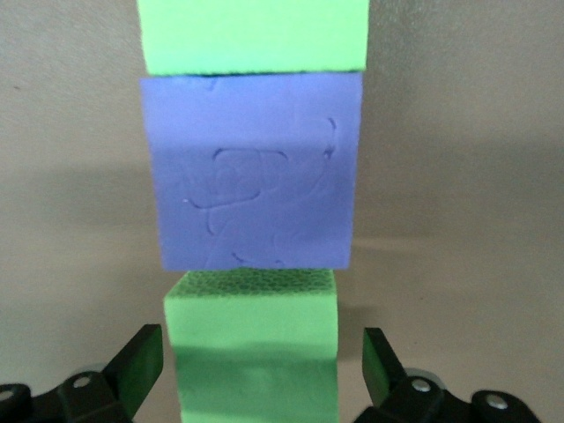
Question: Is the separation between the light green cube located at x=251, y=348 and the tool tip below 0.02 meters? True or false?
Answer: False

